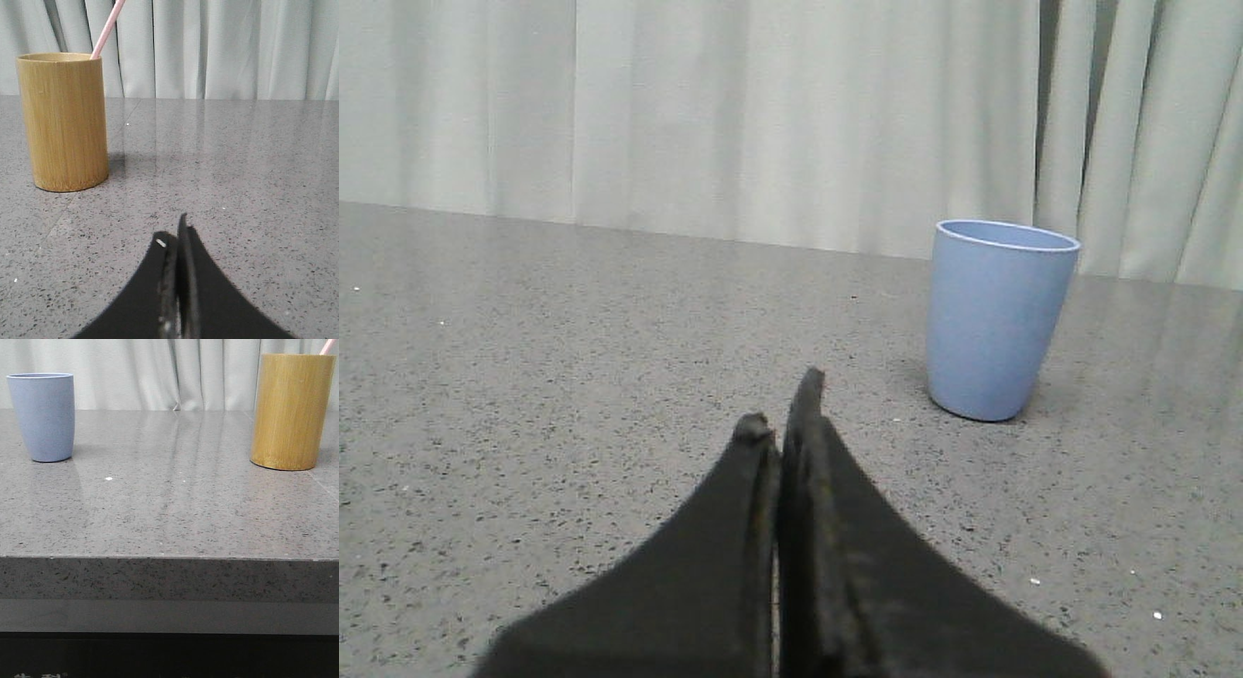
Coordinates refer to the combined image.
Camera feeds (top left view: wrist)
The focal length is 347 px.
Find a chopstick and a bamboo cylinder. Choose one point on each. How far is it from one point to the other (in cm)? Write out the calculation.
Chopstick: pixel (109, 27), depth: about 34.9 cm
Bamboo cylinder: pixel (64, 120), depth: about 33.2 cm
Difference in the image plane: about 10.3 cm
Depth difference = 34.9 - 33.2 = 1.7 cm
Distance = sqrt(difference in the image plane^2 + depth difference^2) = sqrt(10.3^2 + 1.7^2) = 10.4 cm
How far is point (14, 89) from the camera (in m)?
0.790
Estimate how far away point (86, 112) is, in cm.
34.2
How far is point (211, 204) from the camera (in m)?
0.336
